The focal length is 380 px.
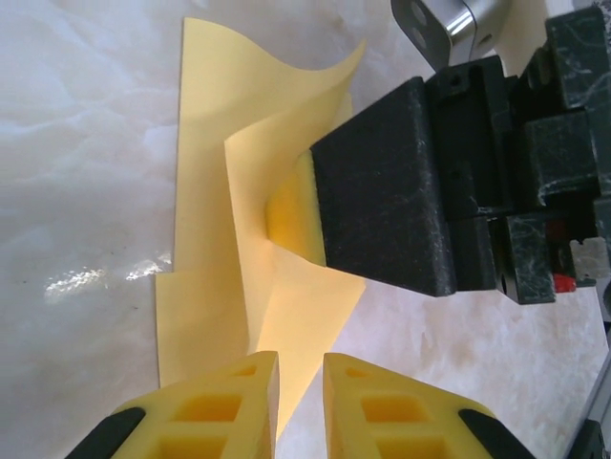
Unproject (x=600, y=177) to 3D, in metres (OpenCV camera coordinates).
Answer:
(0.064, -0.012, 0.079)

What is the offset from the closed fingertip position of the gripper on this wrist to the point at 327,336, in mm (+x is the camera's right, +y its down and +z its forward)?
(12, 12, 76)

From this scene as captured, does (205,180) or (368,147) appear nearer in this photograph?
(368,147)

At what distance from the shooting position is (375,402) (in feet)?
0.23

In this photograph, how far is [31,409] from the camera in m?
0.10

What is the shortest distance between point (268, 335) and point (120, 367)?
0.182 feet

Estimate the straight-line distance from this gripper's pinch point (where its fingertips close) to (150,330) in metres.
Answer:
0.06

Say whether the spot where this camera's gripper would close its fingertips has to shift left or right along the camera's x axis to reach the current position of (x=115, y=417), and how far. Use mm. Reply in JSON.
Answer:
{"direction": "left", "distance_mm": 31}

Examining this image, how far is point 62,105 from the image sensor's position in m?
0.11

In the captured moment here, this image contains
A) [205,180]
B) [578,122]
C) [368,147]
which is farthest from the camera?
[205,180]

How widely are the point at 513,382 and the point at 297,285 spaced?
8.93 inches

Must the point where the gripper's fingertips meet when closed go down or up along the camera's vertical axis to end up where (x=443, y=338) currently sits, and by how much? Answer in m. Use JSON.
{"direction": "down", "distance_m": 0.030}

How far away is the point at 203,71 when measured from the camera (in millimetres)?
144

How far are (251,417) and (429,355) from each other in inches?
7.17

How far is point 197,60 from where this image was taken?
14.3 cm

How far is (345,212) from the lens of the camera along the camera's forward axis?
106 millimetres

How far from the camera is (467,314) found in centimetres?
25.2

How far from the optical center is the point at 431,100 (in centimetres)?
9.7

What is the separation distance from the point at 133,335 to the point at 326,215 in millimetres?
71

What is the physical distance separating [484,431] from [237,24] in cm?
16.4

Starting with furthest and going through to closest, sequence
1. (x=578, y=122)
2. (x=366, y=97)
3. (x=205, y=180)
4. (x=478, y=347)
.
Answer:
1. (x=478, y=347)
2. (x=366, y=97)
3. (x=205, y=180)
4. (x=578, y=122)

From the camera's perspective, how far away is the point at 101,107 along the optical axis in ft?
0.39

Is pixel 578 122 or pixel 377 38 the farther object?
pixel 377 38

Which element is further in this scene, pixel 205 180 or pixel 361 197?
pixel 205 180

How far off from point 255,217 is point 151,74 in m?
0.06

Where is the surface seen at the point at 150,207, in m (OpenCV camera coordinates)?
(-0.050, -0.008, 0.126)

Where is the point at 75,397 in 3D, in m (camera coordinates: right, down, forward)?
(-0.064, 0.047, 0.106)
